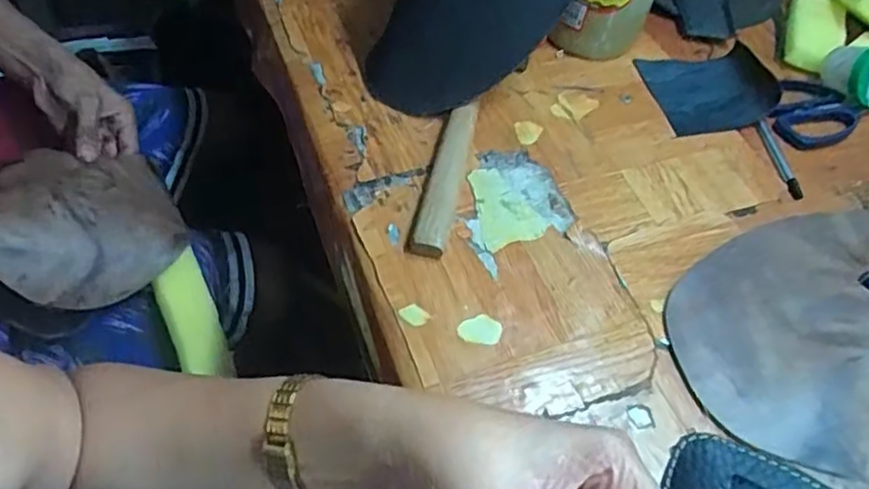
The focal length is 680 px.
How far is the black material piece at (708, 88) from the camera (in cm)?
61.0
